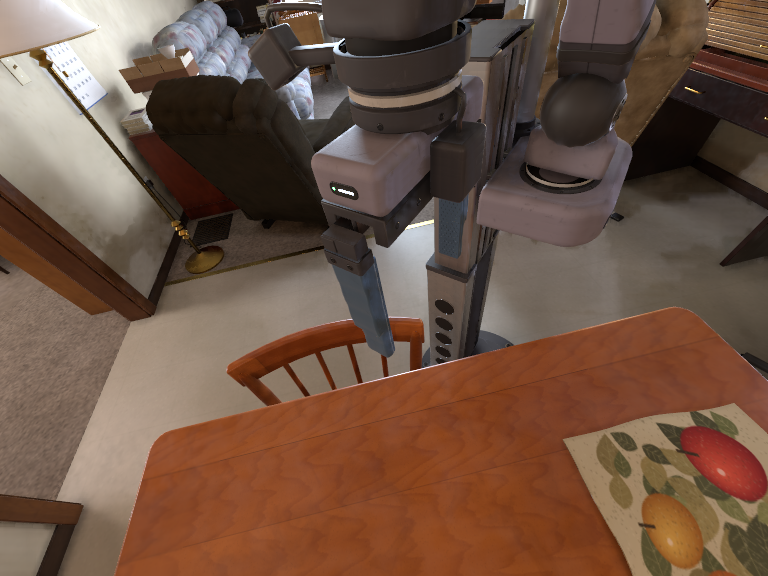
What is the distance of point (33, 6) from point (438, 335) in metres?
1.824

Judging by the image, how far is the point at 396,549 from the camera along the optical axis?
0.430 meters

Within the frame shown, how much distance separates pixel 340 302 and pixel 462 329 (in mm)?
935

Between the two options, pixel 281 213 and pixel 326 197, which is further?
pixel 281 213

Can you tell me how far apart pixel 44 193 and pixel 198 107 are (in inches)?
32.10

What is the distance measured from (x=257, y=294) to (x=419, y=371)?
1.482 m

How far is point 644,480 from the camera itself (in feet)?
1.445

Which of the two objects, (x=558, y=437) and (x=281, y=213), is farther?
(x=281, y=213)

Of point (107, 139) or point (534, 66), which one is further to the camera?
point (107, 139)

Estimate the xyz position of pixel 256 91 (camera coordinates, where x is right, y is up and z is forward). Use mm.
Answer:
(-517, 797, 1248)

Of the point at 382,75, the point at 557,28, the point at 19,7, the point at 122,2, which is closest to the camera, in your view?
the point at 382,75

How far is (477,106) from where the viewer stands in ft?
0.679

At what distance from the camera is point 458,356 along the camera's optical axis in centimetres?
100.7

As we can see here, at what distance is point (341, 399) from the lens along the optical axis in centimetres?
57.7

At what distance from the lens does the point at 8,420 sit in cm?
150.3

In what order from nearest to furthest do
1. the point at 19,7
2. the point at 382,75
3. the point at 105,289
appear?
the point at 382,75, the point at 19,7, the point at 105,289

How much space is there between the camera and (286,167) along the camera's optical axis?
150.5 cm

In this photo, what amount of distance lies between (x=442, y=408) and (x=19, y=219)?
6.001 feet

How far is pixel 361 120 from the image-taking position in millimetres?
167

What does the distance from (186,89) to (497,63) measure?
55.05 inches

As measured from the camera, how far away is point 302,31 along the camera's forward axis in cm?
380.0

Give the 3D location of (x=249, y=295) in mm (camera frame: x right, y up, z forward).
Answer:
(-798, -44, 1827)

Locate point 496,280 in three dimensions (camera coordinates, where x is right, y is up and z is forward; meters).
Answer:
(0.604, 0.040, 1.652)
